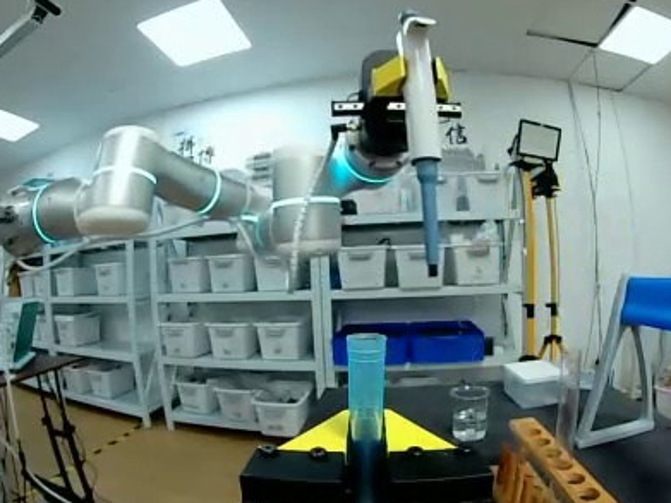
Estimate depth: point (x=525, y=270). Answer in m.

1.76 meters

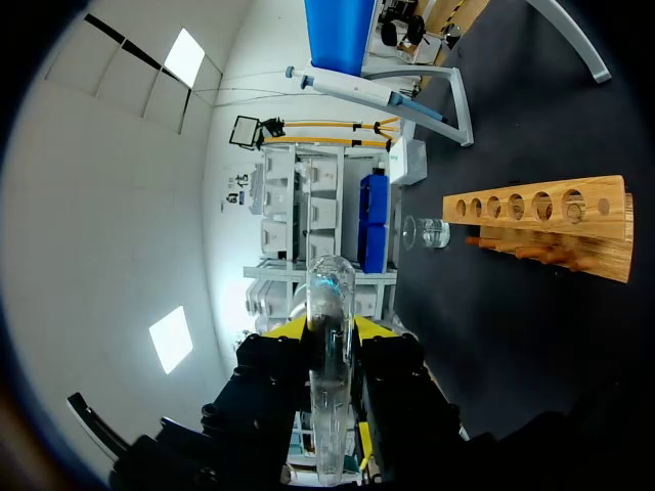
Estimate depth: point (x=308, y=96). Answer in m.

2.18 meters

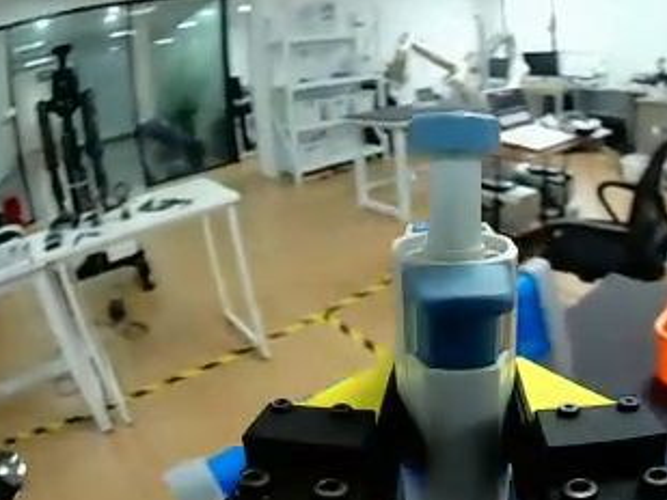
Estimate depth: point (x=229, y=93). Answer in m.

5.64 meters

